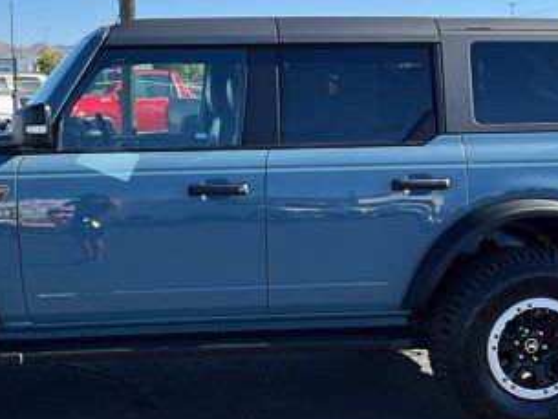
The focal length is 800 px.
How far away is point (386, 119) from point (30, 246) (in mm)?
1797

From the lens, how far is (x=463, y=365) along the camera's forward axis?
152 inches

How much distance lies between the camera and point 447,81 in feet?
13.0

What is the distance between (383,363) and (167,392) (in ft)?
4.60

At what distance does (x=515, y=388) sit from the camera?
395cm

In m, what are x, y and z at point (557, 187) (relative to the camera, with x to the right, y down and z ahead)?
(1.32, -0.11, 3.95)

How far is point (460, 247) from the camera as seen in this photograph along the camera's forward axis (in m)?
3.85

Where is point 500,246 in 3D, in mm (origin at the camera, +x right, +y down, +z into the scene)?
(1098, 183, 4116)

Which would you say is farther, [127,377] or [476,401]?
[127,377]

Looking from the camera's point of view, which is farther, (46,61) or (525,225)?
(46,61)

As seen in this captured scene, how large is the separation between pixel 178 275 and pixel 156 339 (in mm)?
340

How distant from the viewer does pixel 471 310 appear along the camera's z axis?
3863 mm

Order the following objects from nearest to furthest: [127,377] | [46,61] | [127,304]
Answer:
[127,304] < [127,377] < [46,61]

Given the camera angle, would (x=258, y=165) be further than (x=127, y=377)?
No

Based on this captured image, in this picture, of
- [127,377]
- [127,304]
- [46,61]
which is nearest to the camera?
[127,304]

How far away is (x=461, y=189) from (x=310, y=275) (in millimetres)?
822

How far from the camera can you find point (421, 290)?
3.89 metres

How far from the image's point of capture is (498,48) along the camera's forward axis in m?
4.05

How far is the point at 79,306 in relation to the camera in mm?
3641

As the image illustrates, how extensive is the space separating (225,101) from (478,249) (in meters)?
1.46

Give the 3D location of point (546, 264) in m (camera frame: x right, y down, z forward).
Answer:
(1.27, 0.26, 3.96)

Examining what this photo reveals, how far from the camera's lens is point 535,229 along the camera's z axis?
13.7ft

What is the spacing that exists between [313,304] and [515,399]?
1062mm
